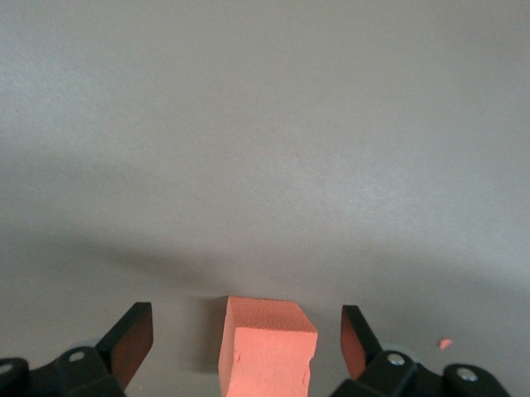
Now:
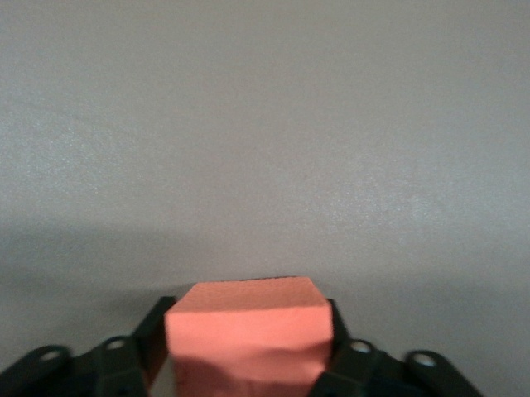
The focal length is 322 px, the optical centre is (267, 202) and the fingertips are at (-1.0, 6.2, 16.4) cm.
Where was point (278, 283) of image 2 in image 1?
[281, 306]
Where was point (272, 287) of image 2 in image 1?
[278, 309]
